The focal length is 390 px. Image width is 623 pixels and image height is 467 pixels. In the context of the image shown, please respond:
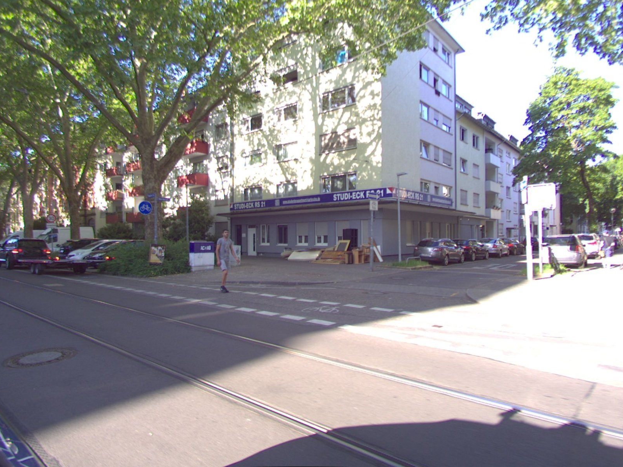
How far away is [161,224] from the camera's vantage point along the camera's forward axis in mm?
20258

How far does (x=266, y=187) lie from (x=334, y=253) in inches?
365

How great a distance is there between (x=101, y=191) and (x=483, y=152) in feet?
151

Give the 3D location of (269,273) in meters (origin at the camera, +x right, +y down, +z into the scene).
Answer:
(-1.87, 1.70, 17.20)

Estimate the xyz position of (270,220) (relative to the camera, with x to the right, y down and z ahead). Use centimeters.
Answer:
(-310, -100, 2927)

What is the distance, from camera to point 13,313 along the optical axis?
24.8 feet

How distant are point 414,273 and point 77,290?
1269 centimetres

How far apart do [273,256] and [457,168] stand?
1773cm

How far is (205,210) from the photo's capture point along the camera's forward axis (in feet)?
106

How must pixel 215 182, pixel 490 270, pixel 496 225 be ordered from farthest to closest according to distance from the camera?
1. pixel 496 225
2. pixel 215 182
3. pixel 490 270

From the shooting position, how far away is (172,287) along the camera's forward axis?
12275 millimetres

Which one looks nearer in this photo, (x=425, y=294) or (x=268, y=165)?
(x=425, y=294)

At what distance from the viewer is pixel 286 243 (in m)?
28.6

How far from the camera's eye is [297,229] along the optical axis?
27764mm

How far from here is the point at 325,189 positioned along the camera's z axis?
26.7m

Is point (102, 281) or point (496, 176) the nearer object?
point (102, 281)

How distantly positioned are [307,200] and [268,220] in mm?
5309

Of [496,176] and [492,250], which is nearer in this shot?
[492,250]

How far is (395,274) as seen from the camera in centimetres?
1630

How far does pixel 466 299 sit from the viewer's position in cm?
1006

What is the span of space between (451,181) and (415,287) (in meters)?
22.8

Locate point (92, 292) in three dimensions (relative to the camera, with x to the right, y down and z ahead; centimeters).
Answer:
(-616, 162, 1077)

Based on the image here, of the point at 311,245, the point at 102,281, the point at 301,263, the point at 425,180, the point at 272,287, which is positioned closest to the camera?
the point at 272,287
